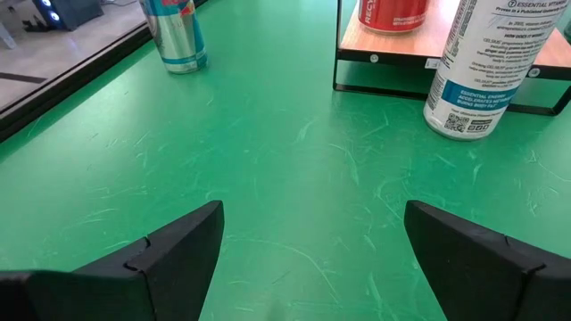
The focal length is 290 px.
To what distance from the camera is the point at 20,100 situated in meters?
0.283

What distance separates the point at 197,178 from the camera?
23.5 cm

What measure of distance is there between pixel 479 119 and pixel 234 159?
0.205m

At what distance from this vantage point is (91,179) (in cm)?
23.7

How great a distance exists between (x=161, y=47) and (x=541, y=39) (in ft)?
1.087

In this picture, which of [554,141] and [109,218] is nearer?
[109,218]

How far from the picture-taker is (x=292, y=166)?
241 millimetres

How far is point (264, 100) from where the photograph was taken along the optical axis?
30.4 centimetres

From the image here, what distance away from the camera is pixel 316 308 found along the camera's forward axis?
0.545 ft

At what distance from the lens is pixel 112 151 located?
259 millimetres

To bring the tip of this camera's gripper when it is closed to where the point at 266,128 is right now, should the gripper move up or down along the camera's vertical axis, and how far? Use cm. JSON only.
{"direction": "up", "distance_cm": 5.2}

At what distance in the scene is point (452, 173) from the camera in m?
0.230

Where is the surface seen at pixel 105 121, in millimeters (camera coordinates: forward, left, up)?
(286, 182, 42)

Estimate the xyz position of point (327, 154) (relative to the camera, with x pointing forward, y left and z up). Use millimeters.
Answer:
(249, -34, 8)

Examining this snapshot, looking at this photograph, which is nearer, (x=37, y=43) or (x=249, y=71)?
(x=249, y=71)

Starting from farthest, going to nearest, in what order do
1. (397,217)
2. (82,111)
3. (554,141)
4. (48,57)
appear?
(48,57)
(82,111)
(554,141)
(397,217)

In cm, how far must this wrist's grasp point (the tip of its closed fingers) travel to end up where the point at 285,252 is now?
9.0

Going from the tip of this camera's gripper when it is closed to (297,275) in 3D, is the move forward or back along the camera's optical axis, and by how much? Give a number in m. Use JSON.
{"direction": "forward", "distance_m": 0.070}

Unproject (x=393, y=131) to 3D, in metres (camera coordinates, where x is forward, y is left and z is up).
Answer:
(0.266, -0.097, 0.029)

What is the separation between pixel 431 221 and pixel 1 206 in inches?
11.90

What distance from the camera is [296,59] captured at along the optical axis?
0.363 meters

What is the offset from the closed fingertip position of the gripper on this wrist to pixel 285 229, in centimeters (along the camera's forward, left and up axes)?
(9.2, 1.2, -2.7)

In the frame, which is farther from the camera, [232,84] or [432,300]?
[232,84]

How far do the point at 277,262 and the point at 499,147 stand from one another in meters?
0.215

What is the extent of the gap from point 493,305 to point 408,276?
0.118m

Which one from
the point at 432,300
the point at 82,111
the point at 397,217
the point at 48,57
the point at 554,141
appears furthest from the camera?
the point at 48,57
